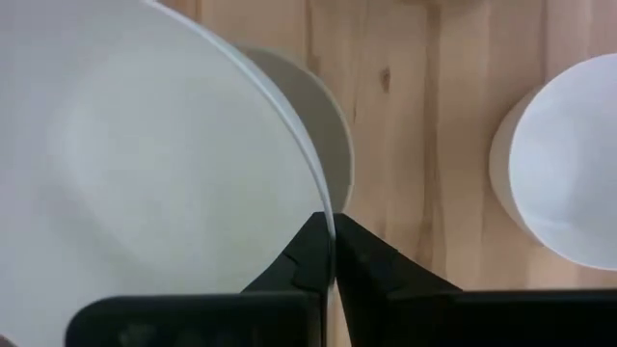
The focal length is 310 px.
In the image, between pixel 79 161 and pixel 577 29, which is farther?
pixel 577 29

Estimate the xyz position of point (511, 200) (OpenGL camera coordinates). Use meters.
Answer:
(0.150, -0.021, -0.229)

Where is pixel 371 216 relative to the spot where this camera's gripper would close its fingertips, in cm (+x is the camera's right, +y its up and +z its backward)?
(4.9, -2.3, -18.2)

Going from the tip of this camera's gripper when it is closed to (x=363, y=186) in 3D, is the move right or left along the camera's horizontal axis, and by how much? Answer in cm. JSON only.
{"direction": "right", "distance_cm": 4.2}

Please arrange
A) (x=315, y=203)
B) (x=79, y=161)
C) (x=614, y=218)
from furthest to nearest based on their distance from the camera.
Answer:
(x=614, y=218) → (x=79, y=161) → (x=315, y=203)

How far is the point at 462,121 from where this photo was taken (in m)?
0.283

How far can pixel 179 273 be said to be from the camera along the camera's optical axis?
0.148 meters

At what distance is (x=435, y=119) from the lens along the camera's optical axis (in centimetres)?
28.4

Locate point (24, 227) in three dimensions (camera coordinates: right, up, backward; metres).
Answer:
(-0.124, -0.025, -0.136)

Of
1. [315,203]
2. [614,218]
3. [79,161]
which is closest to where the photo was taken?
[315,203]

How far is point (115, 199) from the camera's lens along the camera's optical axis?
14.4cm

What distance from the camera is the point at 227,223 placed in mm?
140

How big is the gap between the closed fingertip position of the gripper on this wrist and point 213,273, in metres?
0.071

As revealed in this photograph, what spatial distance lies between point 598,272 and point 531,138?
137 millimetres

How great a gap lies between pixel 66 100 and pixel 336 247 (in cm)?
12.4

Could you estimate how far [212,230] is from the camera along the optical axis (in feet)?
0.467

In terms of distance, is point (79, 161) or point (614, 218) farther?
point (614, 218)

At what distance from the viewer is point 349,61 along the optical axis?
285 mm

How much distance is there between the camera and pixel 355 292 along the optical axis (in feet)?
0.259

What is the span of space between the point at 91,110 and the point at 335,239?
0.114 metres

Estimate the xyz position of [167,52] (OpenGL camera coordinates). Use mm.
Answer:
(-50, 43, -112)

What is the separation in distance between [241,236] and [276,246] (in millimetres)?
18

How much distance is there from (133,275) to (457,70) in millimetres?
292

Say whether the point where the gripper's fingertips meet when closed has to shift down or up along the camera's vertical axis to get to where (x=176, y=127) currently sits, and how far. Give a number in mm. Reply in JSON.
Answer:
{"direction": "up", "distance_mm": 36}

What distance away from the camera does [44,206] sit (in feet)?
0.456

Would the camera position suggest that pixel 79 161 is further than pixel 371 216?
No

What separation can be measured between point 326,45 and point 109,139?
20.8 cm
